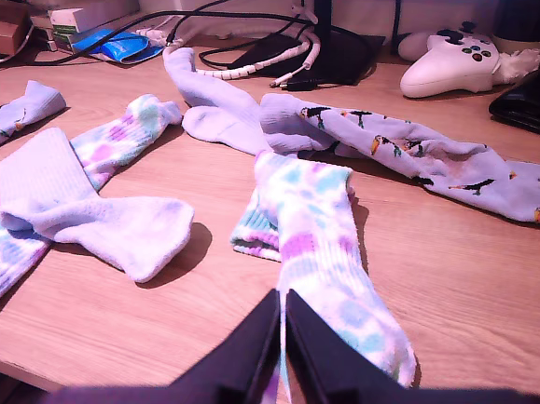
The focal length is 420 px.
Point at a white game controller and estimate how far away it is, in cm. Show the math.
Pixel: (459, 61)
Edge pixels: (410, 67), (499, 59)
Size in the image = √((499 − 410)² + (67 − 59)²) = 89 px
True size ≈ 9.5 cm
Distance = focal length × true size ÷ size in the image = 420 × 9.5 ÷ 89 = 44.8 cm
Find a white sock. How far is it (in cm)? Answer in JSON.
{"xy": [135, 234], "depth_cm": 29.1}
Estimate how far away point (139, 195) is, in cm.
36.0
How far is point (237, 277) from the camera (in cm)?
27.8
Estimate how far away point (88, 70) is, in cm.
61.4
